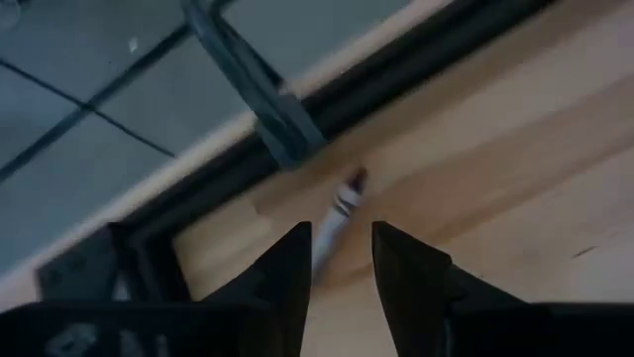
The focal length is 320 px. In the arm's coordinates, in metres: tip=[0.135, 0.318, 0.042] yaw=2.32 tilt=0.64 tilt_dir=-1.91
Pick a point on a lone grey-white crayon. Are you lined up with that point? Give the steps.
Lone grey-white crayon: at (337, 212)
Where the gripper would land, going straight down: (371, 240)
Offset right in the picture ≈ -0.016 m
Offset up in the picture ≈ 0.014 m
Picture right, in the arm's axes = (cos(yaw), sin(yaw)) = (cos(2.32), sin(2.32)) = (-0.681, 0.732)
Picture up, in the arm's axes = (-sin(yaw), cos(yaw)) = (-0.732, -0.681)
Move = offset right × picture right + offset up × picture up = -0.016 × (-0.681, 0.732) + 0.014 × (-0.732, -0.681) = (0.001, -0.021) m
Target = tip + move = (0.135, 0.318) + (0.001, -0.021) = (0.136, 0.297) m
Distance to move = √(0.001² + (-0.021)²) = 0.021 m
Lined up (within 0.02 m)? 0.021 ≥ 0.02, so no
